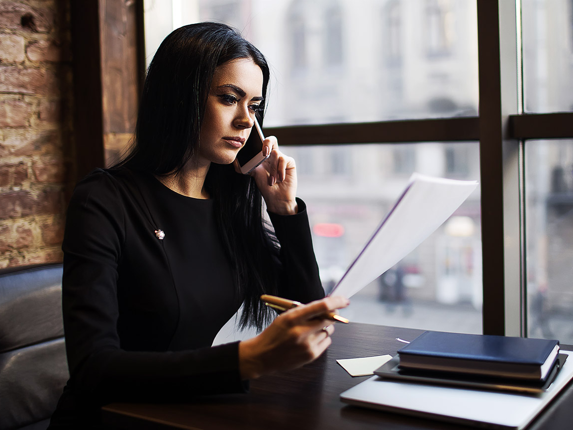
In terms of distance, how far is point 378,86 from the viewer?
6.32ft

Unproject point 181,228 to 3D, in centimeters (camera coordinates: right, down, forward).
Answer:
(-23, 3, 129)

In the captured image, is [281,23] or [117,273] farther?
[281,23]

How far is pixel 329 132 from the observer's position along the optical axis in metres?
1.88

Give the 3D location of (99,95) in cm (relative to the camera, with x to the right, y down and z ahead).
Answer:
(-65, -42, 210)

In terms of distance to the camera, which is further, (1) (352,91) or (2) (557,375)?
(1) (352,91)

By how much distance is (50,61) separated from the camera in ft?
6.95

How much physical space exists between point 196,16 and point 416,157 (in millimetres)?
1077

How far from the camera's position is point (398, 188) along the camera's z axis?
2.03m

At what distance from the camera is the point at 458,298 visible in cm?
208

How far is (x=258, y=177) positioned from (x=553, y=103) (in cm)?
82

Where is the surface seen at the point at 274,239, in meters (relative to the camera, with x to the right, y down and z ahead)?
(-0.03, 0.06, 1.50)

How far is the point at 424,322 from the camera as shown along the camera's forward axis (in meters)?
1.97

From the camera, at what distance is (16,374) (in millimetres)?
1390

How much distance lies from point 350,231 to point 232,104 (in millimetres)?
961

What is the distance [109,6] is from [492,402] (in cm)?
187

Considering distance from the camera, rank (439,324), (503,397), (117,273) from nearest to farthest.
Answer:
(503,397) < (117,273) < (439,324)

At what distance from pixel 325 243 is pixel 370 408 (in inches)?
56.3

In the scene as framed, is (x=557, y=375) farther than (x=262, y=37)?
No

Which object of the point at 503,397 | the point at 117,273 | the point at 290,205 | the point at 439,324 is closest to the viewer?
the point at 503,397

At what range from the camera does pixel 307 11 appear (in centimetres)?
206

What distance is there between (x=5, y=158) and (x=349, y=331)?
1.31 meters

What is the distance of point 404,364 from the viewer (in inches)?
36.2
